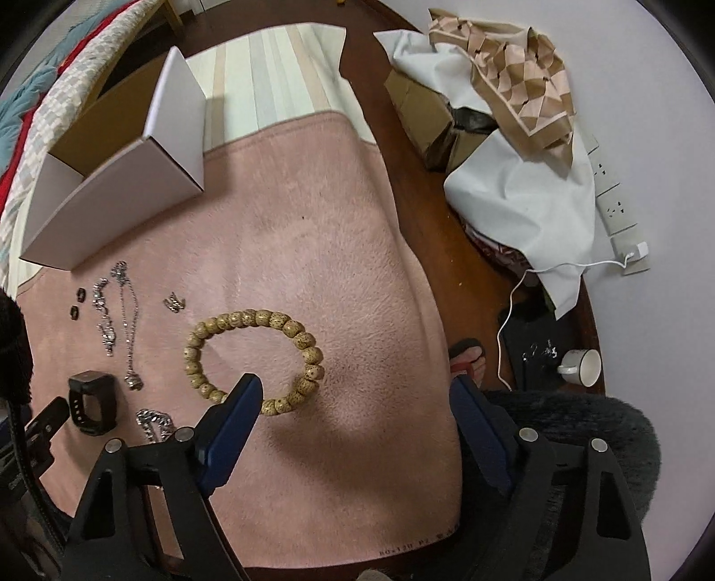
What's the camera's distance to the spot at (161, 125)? 10.2 cm
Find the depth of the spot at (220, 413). 8.0 cm
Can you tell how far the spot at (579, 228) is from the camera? 40.5 cm
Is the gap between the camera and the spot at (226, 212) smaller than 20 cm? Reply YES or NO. YES
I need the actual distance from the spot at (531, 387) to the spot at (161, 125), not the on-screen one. 76.7 cm
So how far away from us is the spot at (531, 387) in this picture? 55.3 cm
